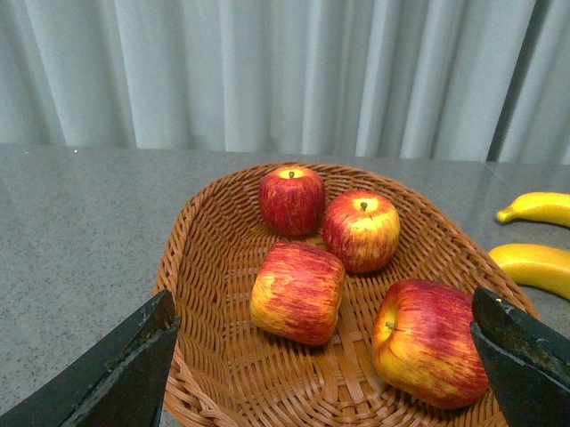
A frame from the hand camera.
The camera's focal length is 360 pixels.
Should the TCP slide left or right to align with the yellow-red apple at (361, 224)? right
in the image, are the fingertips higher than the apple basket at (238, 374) yes
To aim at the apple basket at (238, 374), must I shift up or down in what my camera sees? down
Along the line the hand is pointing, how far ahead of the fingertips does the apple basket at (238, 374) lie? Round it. 8 centimeters
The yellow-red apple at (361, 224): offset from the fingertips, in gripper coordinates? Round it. 6 centimeters to the right / 8 centimeters down / 18 centimeters forward
